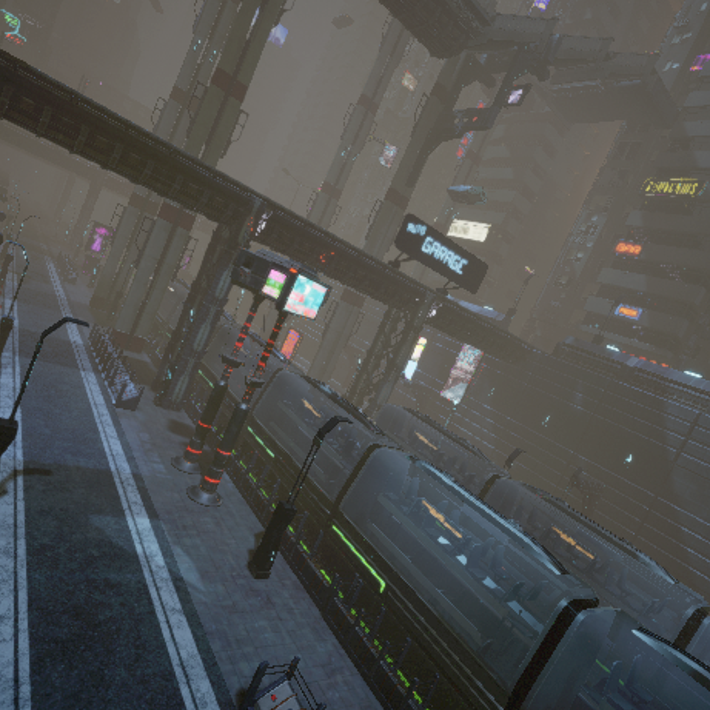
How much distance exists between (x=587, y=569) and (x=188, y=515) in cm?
1447

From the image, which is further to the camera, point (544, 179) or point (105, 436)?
point (544, 179)

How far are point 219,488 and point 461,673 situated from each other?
11412 millimetres

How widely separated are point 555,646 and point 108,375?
23744 mm

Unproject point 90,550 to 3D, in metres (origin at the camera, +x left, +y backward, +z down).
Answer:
(7.25, -13.38, 5.35)

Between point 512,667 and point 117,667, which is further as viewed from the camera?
point 512,667

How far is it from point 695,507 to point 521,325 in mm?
43584

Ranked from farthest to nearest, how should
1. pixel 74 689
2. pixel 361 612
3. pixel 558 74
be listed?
pixel 558 74 → pixel 361 612 → pixel 74 689

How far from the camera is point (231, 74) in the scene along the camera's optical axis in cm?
3156

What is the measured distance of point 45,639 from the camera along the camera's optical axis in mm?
10245

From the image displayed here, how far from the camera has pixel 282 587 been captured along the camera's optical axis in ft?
51.0

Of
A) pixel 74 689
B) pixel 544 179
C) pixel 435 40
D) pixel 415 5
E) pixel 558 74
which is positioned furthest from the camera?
pixel 544 179

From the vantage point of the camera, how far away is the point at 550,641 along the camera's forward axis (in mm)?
11984

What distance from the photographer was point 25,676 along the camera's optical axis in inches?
367

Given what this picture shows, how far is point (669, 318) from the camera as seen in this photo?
4311cm

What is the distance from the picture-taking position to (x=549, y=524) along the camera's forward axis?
31456mm

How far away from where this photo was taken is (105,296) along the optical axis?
41.2 meters

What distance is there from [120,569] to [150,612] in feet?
5.57

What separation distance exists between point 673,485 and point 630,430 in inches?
168

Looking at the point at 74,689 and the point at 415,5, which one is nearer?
the point at 74,689

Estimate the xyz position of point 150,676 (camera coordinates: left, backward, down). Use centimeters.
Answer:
(440, -1047, 691)

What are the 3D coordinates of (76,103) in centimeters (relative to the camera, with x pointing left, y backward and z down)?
(1098, -1947, -988)

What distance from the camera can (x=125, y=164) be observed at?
70.1 feet
